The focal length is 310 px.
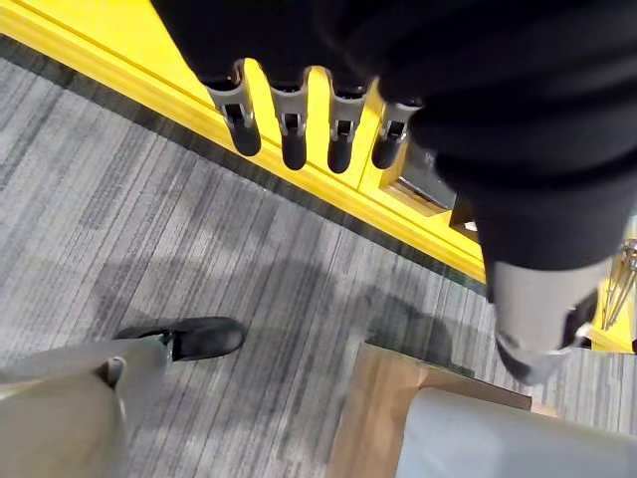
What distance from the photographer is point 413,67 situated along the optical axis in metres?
0.053

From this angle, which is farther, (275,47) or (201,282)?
(201,282)

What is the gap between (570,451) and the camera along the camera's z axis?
0.922 feet

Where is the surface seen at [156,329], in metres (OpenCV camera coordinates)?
(-0.287, 0.120, 0.515)

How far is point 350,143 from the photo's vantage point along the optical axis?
0.168 metres

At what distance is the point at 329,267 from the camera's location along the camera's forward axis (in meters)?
0.649

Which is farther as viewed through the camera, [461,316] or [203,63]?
[461,316]

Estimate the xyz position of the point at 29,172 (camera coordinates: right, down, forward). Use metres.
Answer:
(-0.462, -0.132, 0.470)

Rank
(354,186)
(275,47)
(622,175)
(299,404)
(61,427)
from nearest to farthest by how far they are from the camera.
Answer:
(622,175) → (275,47) → (61,427) → (354,186) → (299,404)

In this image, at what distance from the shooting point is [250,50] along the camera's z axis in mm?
75

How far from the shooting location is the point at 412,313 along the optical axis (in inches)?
27.89

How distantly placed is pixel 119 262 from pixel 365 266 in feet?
1.512

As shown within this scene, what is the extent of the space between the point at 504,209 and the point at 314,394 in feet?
1.975

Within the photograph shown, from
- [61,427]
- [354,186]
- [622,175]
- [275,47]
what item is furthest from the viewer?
[354,186]

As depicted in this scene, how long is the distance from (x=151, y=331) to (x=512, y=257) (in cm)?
56.9

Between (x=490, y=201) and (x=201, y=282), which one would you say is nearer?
(x=490, y=201)

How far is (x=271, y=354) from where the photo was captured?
580mm

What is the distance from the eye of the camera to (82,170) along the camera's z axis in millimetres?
499

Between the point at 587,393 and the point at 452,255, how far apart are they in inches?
31.61

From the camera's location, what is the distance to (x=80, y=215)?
0.491 metres

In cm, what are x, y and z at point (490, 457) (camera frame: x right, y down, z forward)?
(17.7, 21.8, 33.8)

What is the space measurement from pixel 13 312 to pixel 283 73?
23.08 inches

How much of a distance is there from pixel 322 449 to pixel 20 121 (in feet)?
2.457
